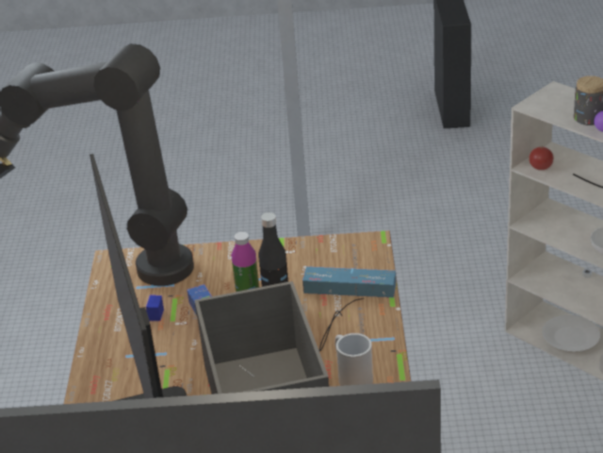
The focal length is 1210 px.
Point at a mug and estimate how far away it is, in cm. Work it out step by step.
Pixel: (354, 360)
Edges: (337, 360), (372, 357)
Apparent size = √((372 - 337)² + (360 - 357)²) = 35 px
Physical size ≈ 6.8 cm
Depth = focal length · physical size / apparent size = 1210 · 6.8 / 35 = 235.1 cm
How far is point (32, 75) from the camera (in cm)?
266.4
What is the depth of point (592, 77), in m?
3.23
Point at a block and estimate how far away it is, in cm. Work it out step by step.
Pixel: (154, 308)
Edges: (154, 295), (154, 320)
Apparent size = 320 - 295 = 25 px
Physical size ≈ 5.3 cm
Depth = focal length · physical size / apparent size = 1210 · 5.3 / 25 = 256.5 cm
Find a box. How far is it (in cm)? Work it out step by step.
Pixel: (350, 281)
Edges: (302, 279), (395, 284)
Apparent size = √((395 - 302)² + (284 - 279)²) = 93 px
Physical size ≈ 20.2 cm
Depth = focal length · physical size / apparent size = 1210 · 20.2 / 93 = 262.8 cm
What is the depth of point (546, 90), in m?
3.43
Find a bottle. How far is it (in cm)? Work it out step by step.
Pixel: (271, 254)
Edges: (259, 250), (283, 247)
Apparent size = √((283 - 259)² + (250 - 247)²) = 24 px
Physical size ≈ 5.1 cm
Depth = focal length · physical size / apparent size = 1210 · 5.1 / 24 = 257.1 cm
